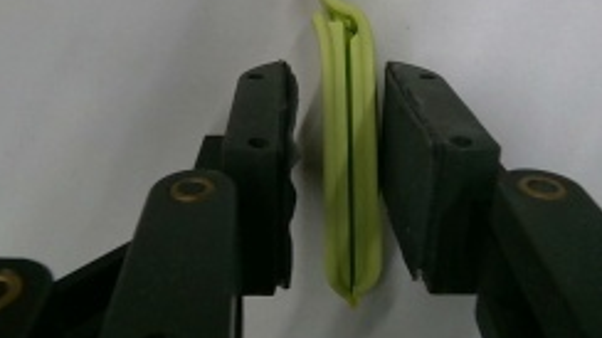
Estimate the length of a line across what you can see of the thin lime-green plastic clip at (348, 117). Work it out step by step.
Real span ≈ 5.8 cm
Edges: (343, 0), (358, 300)
Apparent span = √((358 − 343)² + (300 − 0)²) = 300 px
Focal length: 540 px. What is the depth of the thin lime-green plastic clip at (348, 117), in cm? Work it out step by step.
Depth = focal length × real span / apparent span = 540 × 5.8 / 300 = 10.4 cm
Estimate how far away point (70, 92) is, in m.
0.123
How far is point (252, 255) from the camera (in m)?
0.073
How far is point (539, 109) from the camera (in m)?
0.111
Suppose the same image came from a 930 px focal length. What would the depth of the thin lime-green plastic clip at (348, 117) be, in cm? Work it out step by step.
Depth = focal length × real span / apparent span = 930 × 5.8 / 300 = 18.0 cm
